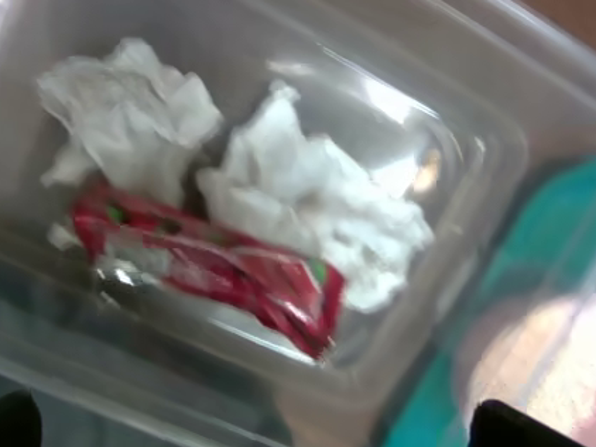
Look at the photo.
[request] What's the approach distance from the fingertips to the red wrapper near (197,255) (cm)? Answer in JSON.
[reply] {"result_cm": 12.8}
[request] What lateral correction lines the TCP up with the red wrapper near (197,255) (cm)? Answer in JSON. Use signs: + is right.
[reply] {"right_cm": -2.8}
